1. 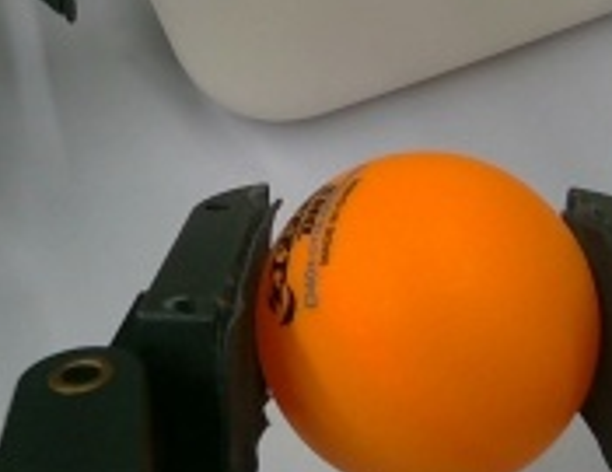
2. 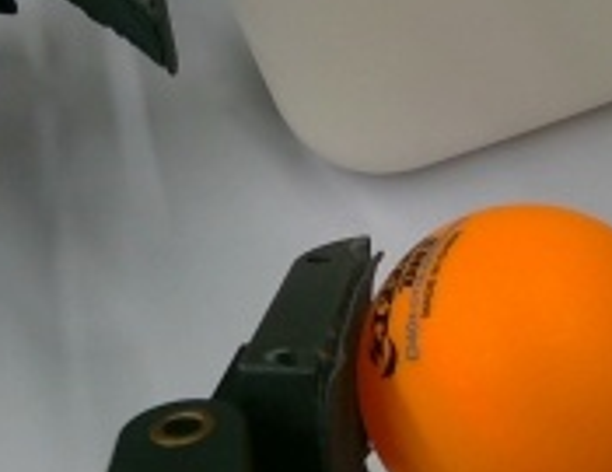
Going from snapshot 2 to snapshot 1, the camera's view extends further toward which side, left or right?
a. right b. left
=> a
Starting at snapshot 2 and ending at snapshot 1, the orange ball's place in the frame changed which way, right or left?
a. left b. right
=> a
